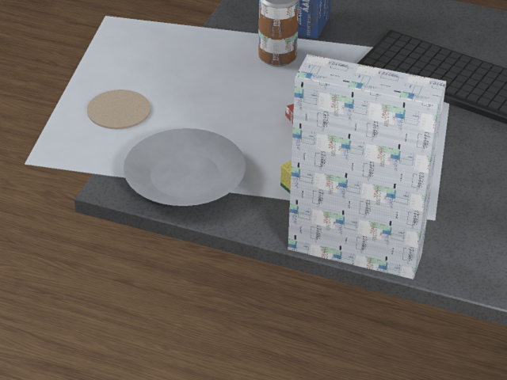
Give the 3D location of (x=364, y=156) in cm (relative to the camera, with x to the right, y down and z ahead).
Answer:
(14.3, -4.3, 152.6)

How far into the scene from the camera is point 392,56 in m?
2.015

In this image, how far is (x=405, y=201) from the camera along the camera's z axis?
5.087 feet

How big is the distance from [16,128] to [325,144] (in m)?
1.930

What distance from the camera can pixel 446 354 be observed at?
2.689 metres

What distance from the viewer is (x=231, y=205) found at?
1.747 metres

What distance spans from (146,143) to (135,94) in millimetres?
152

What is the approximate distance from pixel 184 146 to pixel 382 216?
39.1cm

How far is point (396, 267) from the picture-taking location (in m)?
1.630

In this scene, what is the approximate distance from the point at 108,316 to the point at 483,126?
1.186 metres

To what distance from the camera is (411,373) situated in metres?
2.645

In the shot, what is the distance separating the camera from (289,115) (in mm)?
1897

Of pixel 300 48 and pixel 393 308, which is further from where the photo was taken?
pixel 393 308

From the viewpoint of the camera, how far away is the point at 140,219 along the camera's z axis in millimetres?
1733

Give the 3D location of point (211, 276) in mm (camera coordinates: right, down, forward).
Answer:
(-100, 209, 2871)

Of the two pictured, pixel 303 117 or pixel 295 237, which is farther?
pixel 295 237

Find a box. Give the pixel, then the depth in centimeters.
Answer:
[363, 163], 153.4 centimeters

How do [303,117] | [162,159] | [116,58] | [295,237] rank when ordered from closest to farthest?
[303,117]
[295,237]
[162,159]
[116,58]
